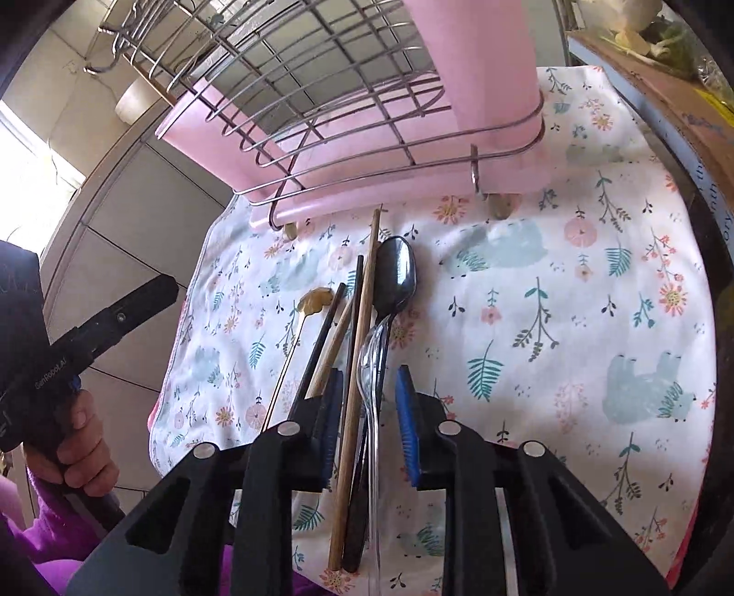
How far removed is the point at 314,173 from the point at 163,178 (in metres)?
0.884

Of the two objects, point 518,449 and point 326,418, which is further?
point 326,418

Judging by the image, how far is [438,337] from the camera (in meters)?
0.158

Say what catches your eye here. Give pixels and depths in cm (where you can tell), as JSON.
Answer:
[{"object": "clear plastic spoon", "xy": [372, 367]}, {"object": "rack", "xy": [330, 92], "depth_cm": 82.3}, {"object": "black spoon", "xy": [397, 271], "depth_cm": 17.1}, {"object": "black chopstick", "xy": [321, 339], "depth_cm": 18.7}]

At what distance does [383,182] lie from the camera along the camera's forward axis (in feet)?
0.586

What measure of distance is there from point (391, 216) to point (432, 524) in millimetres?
204

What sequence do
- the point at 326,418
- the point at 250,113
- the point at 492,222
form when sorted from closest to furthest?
the point at 326,418
the point at 492,222
the point at 250,113

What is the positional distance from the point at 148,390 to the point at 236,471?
0.905 m

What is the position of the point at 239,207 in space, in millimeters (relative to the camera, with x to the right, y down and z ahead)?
(-176, -129, 342)

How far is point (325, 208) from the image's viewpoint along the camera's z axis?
0.208m

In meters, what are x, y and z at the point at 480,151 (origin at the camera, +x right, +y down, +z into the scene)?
(0.068, -0.091, 0.143)

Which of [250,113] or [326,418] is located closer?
[326,418]

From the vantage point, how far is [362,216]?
0.725 ft

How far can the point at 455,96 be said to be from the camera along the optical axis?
0.113 metres

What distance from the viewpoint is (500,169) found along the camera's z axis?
0.454ft

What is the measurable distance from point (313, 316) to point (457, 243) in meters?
0.115

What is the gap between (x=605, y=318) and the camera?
11.0 centimetres

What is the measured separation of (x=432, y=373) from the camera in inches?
5.94
